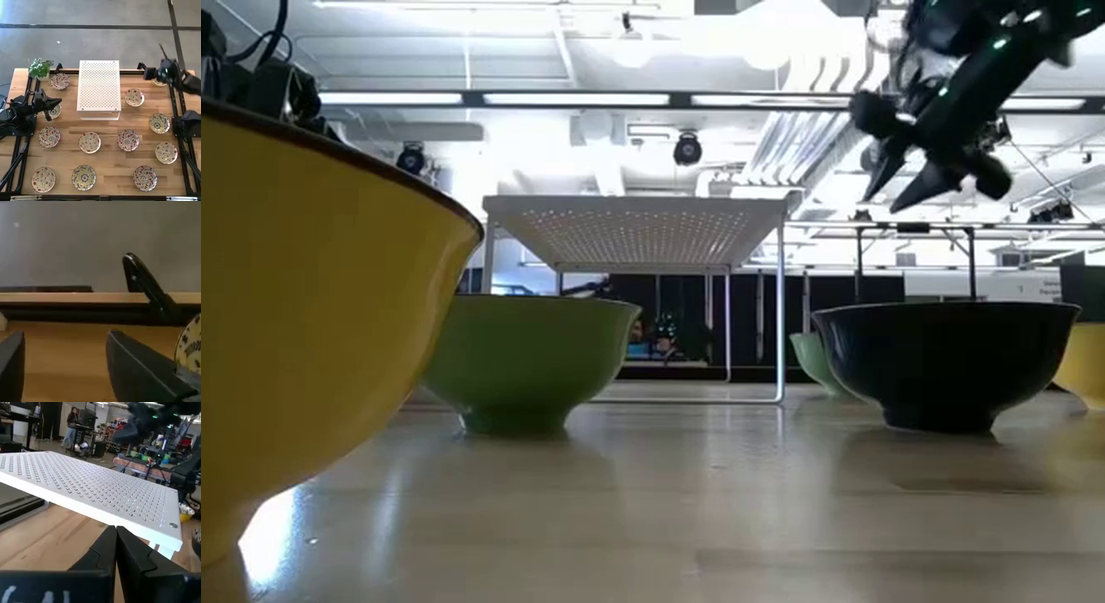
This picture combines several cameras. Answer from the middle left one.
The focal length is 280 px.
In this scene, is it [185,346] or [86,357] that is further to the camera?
[86,357]

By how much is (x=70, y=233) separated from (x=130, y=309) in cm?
134.6

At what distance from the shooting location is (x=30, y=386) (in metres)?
0.317

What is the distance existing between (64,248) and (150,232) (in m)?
0.459

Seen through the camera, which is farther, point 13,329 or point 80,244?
point 80,244

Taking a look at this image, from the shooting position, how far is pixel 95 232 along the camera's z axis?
1566 mm

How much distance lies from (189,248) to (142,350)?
1394mm

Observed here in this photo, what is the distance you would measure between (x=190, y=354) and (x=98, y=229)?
138.9 centimetres

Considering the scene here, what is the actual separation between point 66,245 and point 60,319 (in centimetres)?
126.4

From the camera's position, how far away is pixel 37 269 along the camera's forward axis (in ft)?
4.975

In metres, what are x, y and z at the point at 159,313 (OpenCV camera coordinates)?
(0.060, 0.013, 0.318)

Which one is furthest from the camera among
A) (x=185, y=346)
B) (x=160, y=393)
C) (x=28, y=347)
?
(x=28, y=347)

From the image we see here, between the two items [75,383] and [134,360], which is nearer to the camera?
[134,360]

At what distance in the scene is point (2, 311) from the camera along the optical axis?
36.9 cm

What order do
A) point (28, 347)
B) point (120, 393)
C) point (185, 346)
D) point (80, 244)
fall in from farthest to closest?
point (80, 244), point (28, 347), point (185, 346), point (120, 393)

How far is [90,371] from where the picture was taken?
31.4cm

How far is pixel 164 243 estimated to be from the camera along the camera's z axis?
4.725 ft

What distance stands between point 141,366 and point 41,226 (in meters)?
1.713

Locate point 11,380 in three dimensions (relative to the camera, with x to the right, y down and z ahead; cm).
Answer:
(-2.5, 2.2, 7.5)

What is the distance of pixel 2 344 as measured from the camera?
0.085 m

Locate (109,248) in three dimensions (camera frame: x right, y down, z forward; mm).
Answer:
(41, -278, 1489)

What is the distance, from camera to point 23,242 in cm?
164.3

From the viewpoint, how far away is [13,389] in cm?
7.6
